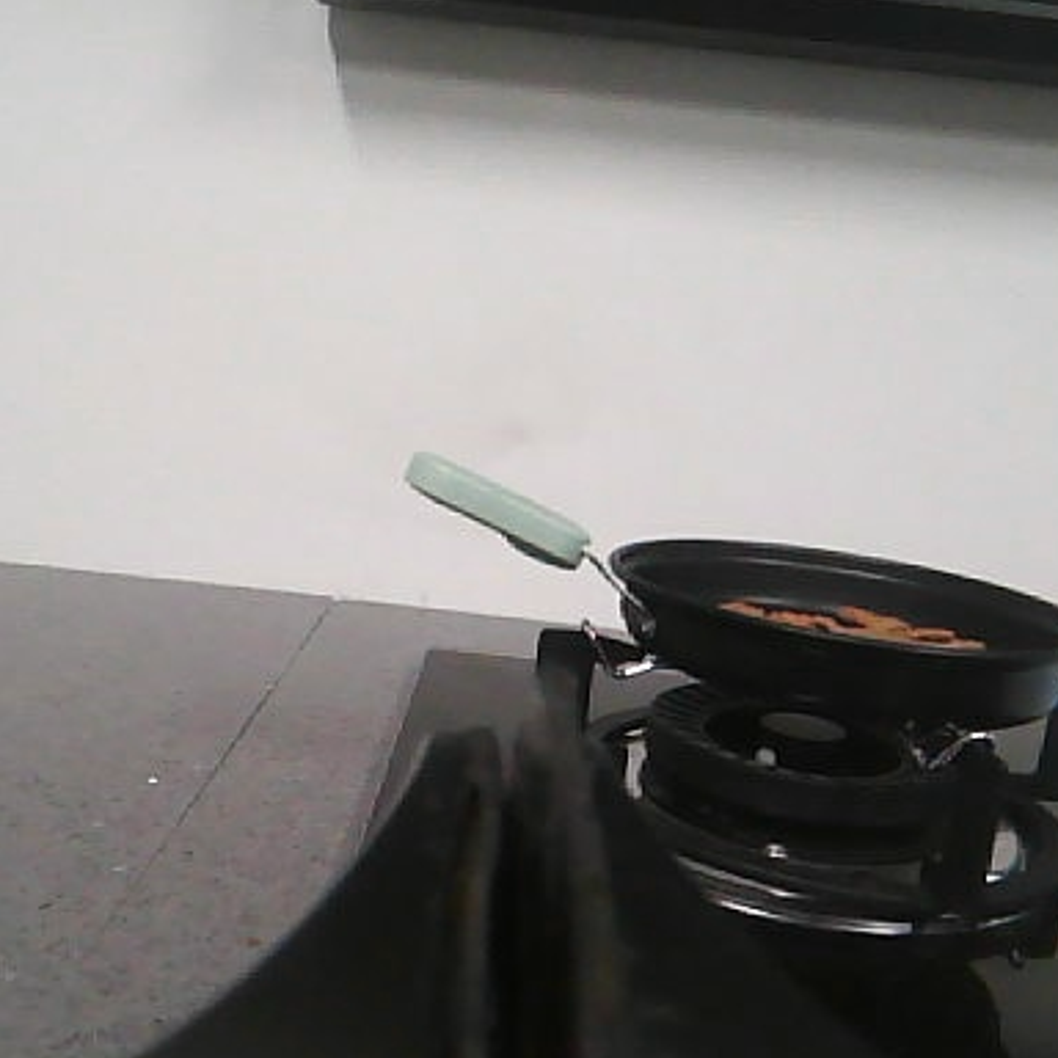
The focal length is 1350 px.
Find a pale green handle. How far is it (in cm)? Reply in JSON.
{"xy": [538, 530], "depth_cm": 42.8}
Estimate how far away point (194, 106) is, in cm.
70.1
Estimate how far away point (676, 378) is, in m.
0.73
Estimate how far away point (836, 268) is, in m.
0.71
